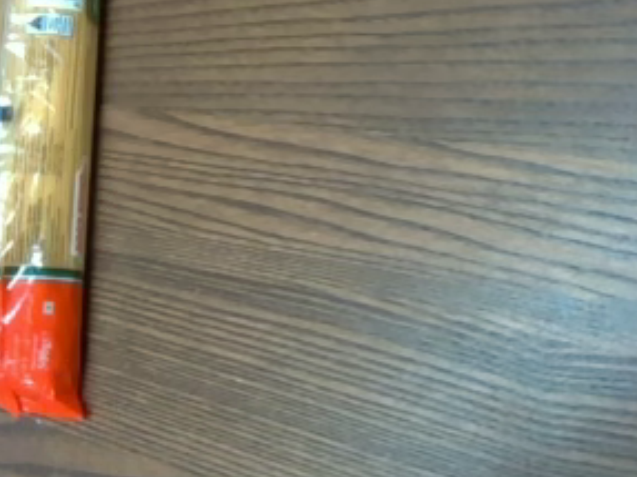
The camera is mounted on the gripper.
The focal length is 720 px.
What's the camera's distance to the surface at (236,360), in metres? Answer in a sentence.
The distance between the lens and the surface at (236,360) is 0.321 m.
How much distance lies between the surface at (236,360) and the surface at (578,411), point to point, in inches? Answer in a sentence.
The 3D distance between the surface at (236,360) and the surface at (578,411) comes to 5.7 in.
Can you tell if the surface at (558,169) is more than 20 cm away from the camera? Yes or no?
yes
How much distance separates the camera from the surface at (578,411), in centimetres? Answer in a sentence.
In this image, the depth of the surface at (578,411) is roughly 26.8 cm.
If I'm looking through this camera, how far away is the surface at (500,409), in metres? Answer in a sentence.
The camera sees the surface at (500,409) at a depth of 0.278 m.
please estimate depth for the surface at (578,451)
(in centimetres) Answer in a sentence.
From where the picture was taken, the surface at (578,451) is about 26.5 cm away.
